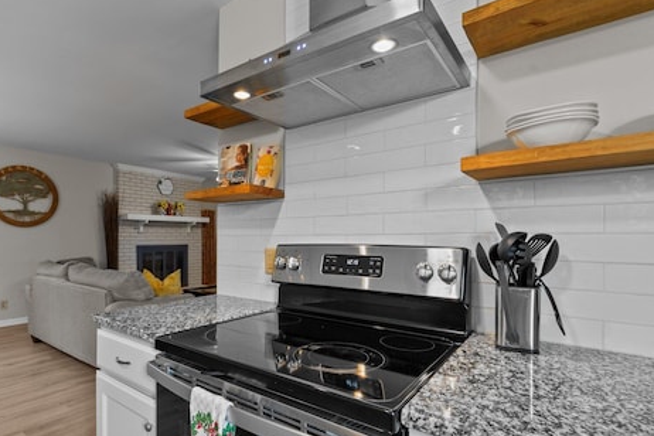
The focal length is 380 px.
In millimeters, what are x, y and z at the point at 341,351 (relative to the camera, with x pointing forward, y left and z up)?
(1031, -37, -373)

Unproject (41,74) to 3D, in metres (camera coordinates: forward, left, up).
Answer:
(2.65, 2.11, 1.05)

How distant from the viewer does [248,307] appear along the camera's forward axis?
5.16ft

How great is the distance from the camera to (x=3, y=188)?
14.7 feet

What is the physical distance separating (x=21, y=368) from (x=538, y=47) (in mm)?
4155

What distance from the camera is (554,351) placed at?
1056 mm

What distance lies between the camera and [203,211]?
23.2 ft

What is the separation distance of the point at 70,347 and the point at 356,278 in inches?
126

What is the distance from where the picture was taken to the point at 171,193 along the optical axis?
6.59 meters

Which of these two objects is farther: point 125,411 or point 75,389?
point 75,389

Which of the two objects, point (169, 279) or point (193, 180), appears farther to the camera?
point (193, 180)

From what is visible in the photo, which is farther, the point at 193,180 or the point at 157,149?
the point at 193,180

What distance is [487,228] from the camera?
127 cm

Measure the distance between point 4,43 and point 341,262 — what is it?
2534mm

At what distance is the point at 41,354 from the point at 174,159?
3179 millimetres

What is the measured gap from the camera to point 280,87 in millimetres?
1304

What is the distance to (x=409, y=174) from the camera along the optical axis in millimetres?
1425

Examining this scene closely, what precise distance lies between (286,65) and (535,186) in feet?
2.71

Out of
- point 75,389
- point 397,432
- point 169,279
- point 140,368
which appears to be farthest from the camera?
point 169,279

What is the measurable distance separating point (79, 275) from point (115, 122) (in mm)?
1627

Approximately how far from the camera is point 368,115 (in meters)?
1.54

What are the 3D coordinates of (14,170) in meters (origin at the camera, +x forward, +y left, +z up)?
(4.58, 4.09, 0.62)

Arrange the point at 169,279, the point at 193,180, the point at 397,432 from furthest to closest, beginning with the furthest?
the point at 193,180, the point at 169,279, the point at 397,432
